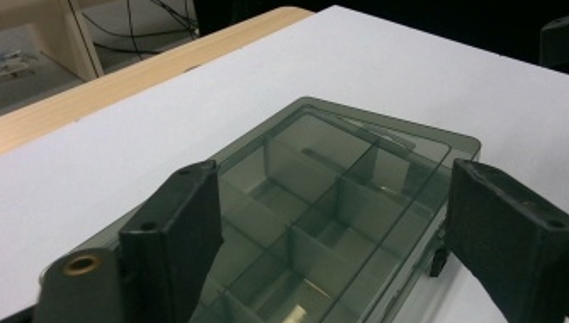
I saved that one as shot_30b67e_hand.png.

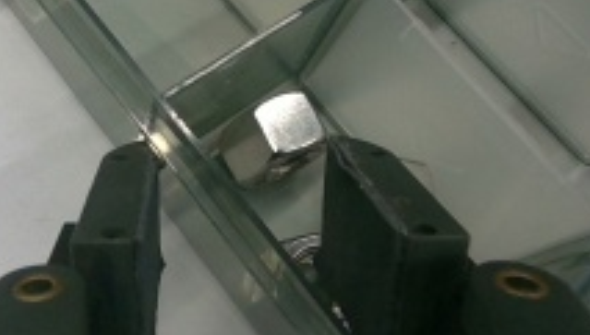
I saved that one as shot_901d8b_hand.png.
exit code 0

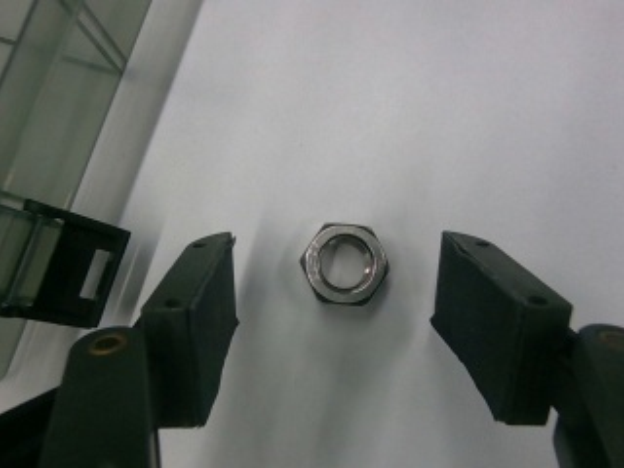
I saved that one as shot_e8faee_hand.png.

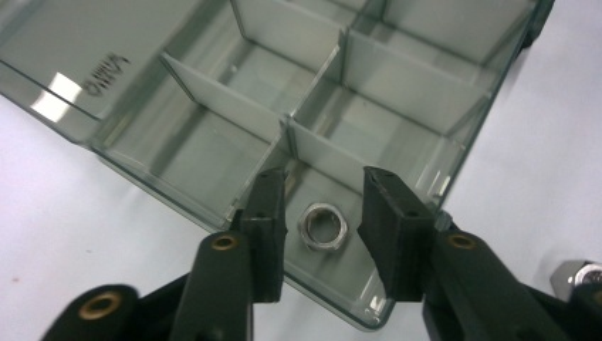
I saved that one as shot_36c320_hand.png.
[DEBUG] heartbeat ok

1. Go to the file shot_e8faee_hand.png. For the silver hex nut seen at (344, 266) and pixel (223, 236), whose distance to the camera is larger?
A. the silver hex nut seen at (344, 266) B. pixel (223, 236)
A
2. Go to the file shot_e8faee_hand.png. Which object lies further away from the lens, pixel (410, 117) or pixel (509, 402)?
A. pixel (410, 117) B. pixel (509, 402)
A
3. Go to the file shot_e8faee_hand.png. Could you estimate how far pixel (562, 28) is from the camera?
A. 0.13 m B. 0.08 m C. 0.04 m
A
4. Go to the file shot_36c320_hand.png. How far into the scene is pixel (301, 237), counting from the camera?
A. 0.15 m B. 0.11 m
A
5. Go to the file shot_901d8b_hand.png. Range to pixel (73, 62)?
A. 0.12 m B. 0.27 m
A
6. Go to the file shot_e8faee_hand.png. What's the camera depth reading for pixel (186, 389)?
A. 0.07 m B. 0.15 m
A
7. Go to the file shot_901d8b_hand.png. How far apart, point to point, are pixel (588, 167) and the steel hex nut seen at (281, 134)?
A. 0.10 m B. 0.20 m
A
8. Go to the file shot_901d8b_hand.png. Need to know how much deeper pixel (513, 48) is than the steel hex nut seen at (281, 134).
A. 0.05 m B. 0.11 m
A
